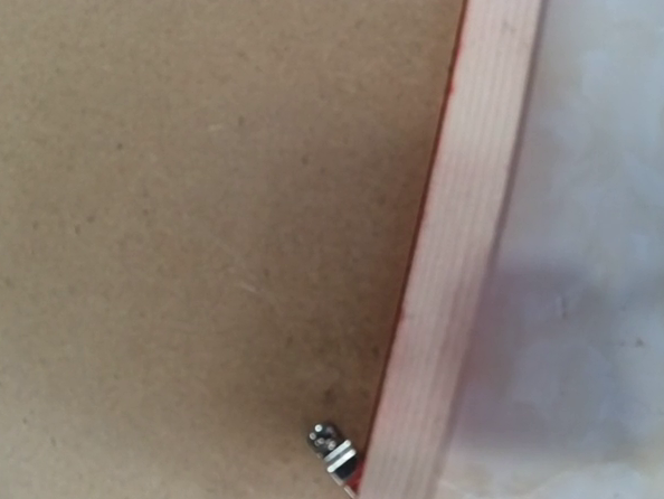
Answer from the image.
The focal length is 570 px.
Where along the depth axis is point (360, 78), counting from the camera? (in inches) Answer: It's roughly 5.1 in from the lens.
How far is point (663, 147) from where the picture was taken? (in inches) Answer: Its depth is about 5.1 in.
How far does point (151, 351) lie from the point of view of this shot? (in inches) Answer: The camera is 5.3 in from point (151, 351).
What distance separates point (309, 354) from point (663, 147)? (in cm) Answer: Close to 10.1 cm.
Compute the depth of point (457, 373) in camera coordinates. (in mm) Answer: Close to 122 mm.
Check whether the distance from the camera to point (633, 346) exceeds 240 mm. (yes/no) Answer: No.
